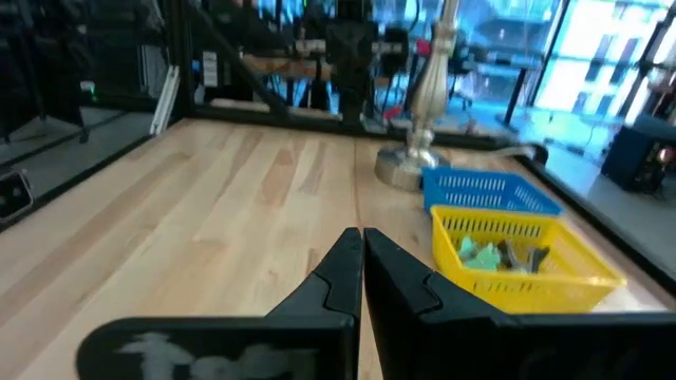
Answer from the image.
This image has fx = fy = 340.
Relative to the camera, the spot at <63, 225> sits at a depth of 374 mm.
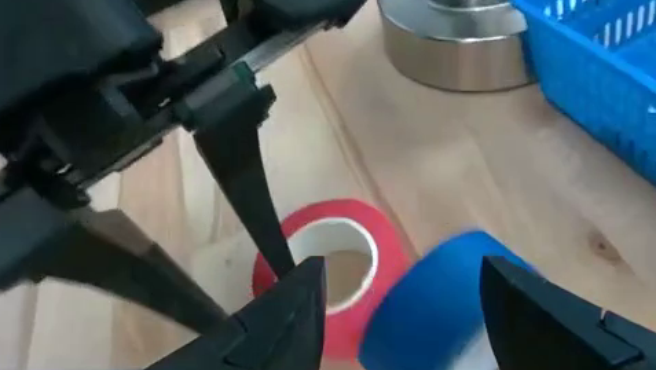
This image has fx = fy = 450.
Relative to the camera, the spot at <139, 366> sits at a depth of 203 mm.
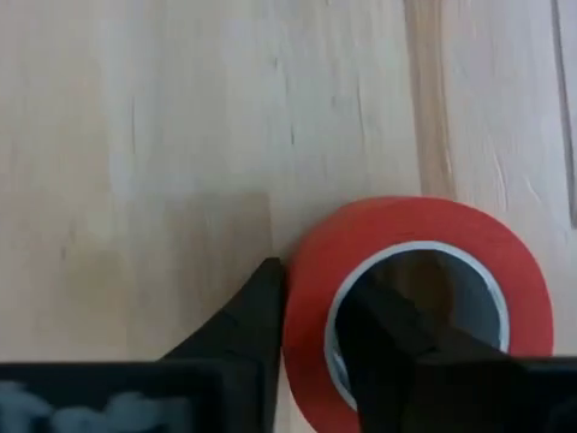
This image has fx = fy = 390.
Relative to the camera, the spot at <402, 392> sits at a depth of 68 mm.
